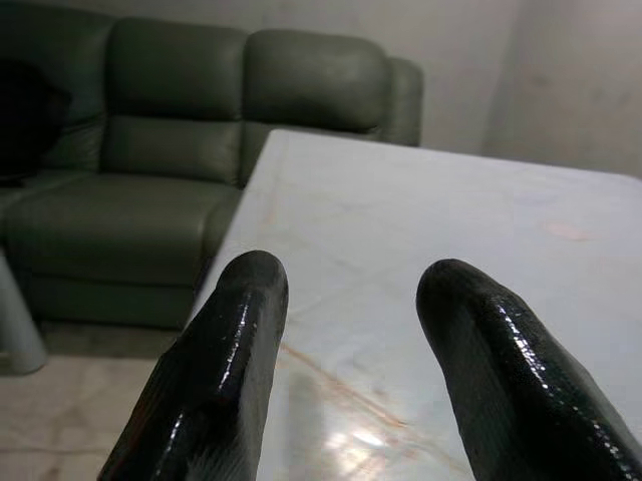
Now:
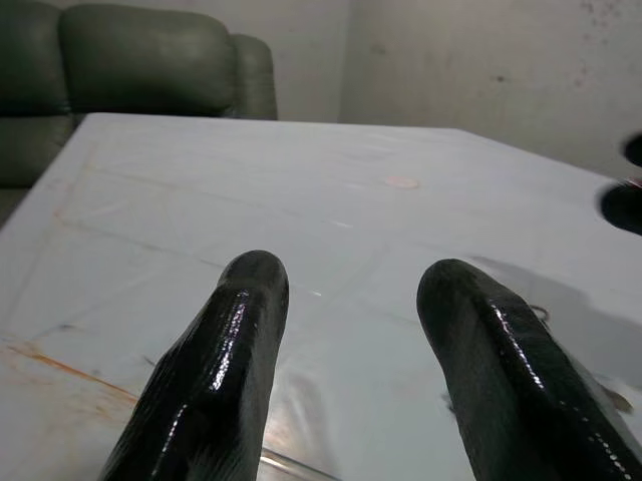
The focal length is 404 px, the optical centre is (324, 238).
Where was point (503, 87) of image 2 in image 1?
out of view
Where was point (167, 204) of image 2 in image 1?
[348, 224]
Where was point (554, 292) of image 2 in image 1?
out of view
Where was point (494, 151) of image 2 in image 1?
out of view
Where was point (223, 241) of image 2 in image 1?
[401, 266]
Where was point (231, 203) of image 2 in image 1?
[402, 231]
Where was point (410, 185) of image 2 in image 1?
[576, 236]
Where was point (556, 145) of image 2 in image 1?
out of view
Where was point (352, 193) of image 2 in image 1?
[515, 236]
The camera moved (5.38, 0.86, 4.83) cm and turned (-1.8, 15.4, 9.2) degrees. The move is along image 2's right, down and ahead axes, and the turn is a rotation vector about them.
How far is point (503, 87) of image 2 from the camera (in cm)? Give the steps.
Same point in image 1: out of view, so can't triangulate
Estimated depth: about 97.1 cm
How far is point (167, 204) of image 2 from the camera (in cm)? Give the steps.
Same point in image 1: (348, 224)
Lens distortion: small
With the camera's turn undone = (348, 224) rotated by (1.8, -15.4, -9.2) degrees = (235, 216)
Parallax in x = 235 - 167 = 68 px
Pixels from centre = 235 - 324 = -89 px
Depth = (focal length * move right - pixels from centre * move ahead) / parallax = (404 * 5.38 - (-89) * 4.83) / 68 = (2173.52 - (-429.87)) / 68 = 2603.39 / 68 = 38.3 cm
